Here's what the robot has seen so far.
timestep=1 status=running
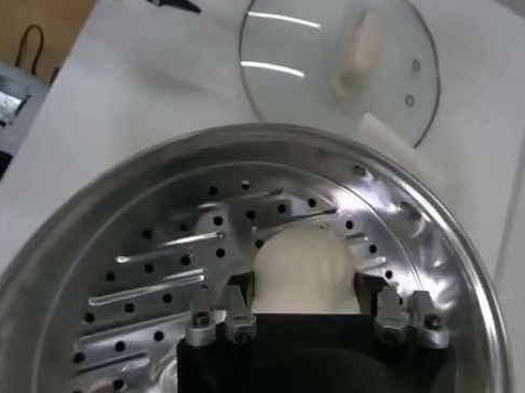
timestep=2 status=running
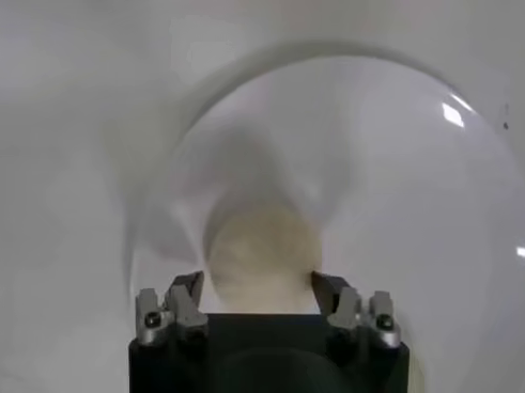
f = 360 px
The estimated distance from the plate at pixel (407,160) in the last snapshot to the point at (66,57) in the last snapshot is 0.26 meters.
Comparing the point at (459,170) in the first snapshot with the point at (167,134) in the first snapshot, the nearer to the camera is the point at (167,134) in the first snapshot.
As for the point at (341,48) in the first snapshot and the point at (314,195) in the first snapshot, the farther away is the point at (341,48) in the first snapshot.
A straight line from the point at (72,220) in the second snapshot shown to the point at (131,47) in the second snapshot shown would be 0.13 meters long.
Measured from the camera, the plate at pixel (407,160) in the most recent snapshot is 0.29 meters away.
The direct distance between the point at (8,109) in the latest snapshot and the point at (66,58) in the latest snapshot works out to 0.05 meters.
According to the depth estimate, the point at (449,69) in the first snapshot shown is 0.50 meters from the camera.
